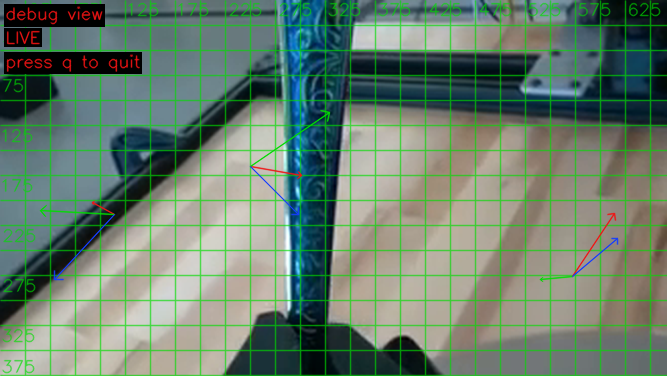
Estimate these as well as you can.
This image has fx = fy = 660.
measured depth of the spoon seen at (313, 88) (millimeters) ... 95
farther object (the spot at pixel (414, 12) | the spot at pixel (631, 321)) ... spot at pixel (414, 12)
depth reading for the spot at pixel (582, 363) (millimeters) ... 360
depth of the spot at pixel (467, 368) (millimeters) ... 369
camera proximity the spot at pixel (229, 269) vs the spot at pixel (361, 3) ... spot at pixel (229, 269)
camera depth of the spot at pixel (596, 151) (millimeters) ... 514
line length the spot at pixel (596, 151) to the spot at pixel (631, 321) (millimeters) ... 171
